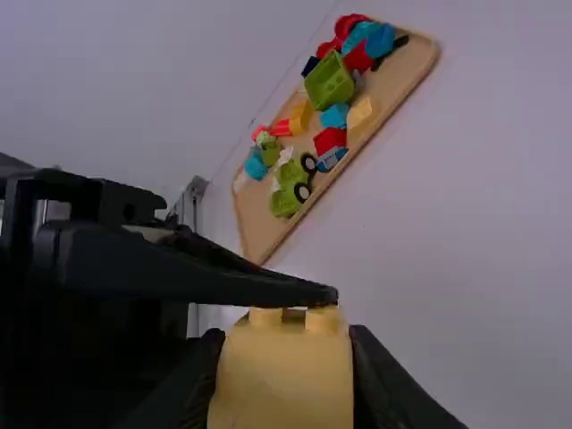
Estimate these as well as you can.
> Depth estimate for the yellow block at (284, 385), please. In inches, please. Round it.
It's 3 inches away.
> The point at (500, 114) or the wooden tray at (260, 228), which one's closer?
That would be the point at (500, 114).
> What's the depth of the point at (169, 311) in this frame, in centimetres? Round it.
Maybe 15 centimetres.
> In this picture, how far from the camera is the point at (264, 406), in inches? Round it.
Maybe 3 inches.
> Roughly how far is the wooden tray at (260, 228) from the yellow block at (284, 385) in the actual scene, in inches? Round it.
It comes to 19 inches.
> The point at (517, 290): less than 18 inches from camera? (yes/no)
yes
